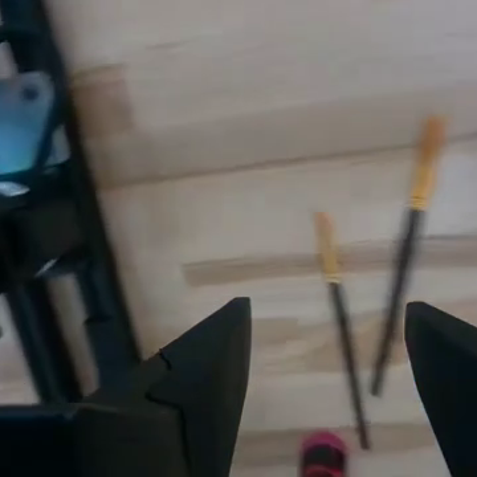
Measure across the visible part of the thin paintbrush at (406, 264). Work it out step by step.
Real span ≈ 18.0 cm
Endpoints: (380, 393), (437, 118)
Span in pixels = √((437 − 380)² + (393 − 118)²) = 281 px
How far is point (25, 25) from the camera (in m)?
0.228
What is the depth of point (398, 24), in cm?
22.7
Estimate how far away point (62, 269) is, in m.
0.263
